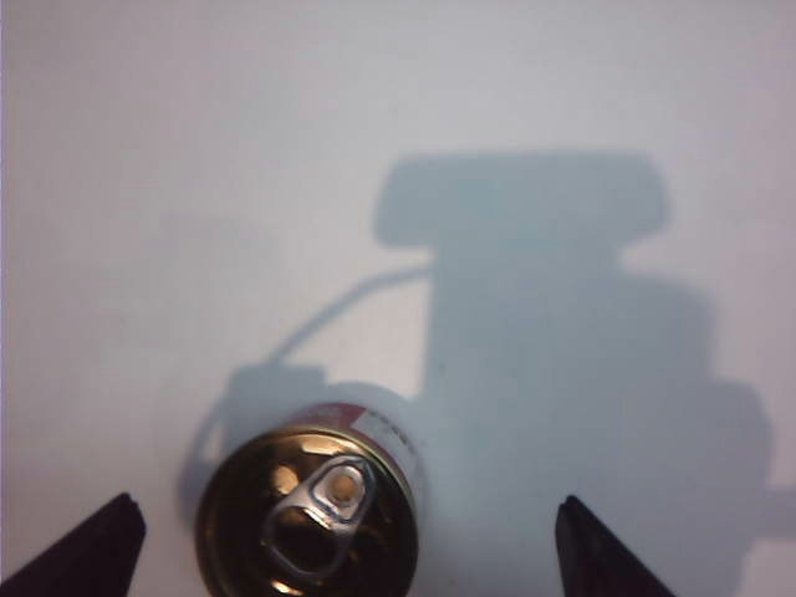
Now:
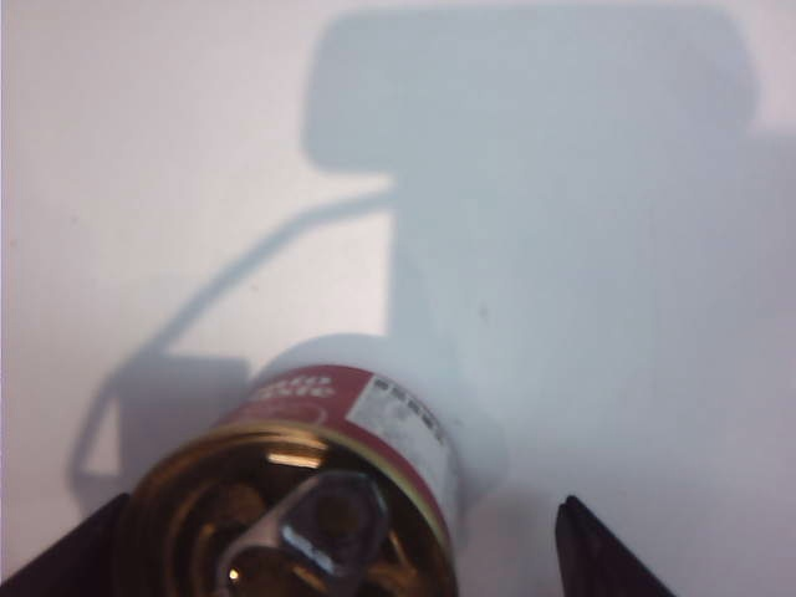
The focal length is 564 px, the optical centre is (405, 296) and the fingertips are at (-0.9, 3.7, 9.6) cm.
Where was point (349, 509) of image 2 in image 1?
[352, 481]
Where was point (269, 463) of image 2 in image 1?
[303, 452]
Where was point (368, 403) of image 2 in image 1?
[364, 422]
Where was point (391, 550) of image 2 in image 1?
[377, 512]
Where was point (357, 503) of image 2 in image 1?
[357, 477]
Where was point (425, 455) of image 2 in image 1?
[401, 456]
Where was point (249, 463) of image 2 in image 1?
[291, 452]
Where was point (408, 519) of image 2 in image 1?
[389, 488]
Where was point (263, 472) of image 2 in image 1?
[299, 458]
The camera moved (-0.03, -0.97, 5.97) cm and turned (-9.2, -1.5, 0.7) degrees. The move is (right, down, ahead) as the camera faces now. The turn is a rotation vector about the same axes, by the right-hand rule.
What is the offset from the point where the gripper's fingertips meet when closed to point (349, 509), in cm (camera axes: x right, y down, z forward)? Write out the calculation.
Same point in image 1: (352, 481)
Lens distortion: small
Without the rotation = (352, 481) rotated by (9.2, 1.5, -0.7) degrees = (370, 385)
Shift in y = 385 - 509 = -124 px
Pixels from centre = 385 - 296 = 89 px
Depth = (focal length · move down - pixels from centre · move ahead) / shift = (564 · (-0.97) - 89 · 5.97) / (-124) = (-547.08 - 531.33) / (-124) = -1078.41 / (-124) = 8.7 cm
Right of the camera = (x - centre x) · depth / focal length = (349 - 405) · 8.7 / 564 = -0.9 cm
Down from the camera = (y - centre y) · depth / focal length = (509 - 296) · 8.7 / 564 = 3.3 cm
Offset = (right, down, depth) - fingertips = (-0.9, 3.3, 8.7) - (-0.9, 3.7, 9.6) = (0.0, -0.4, -0.9) cm
If I closed now, would that point be between the fingertips? yes
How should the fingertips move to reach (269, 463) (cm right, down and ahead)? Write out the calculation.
Same point in image 1: (303, 452)
Lens distortion: small
Without the rotation = (303, 452) rotated by (9.2, 1.5, -0.7) degrees = (322, 359)
Shift in y = 359 - 463 = -104 px
Pixels from centre = 359 - 296 = 63 px
Depth = (focal length · move down - pixels from centre · move ahead) / shift = (564 · (-0.97) - 63 · 5.97) / (-104) = (-547.08 - 376.11) / (-104) = -923.19 / (-104) = 8.9 cm
Right of the camera = (x - centre x) · depth / focal length = (269 - 405) · 8.9 / 564 = -2.1 cm
Down from the camera = (y - centre y) · depth / focal length = (463 - 296) · 8.9 / 564 = 2.6 cm
Offset = (right, down, depth) - fingertips = (-2.1, 2.6, 8.9) - (-0.9, 3.7, 9.6) = (-1.2, -1.1, -0.7) cm
If I closed now, would that point be between the fingertips? maybe
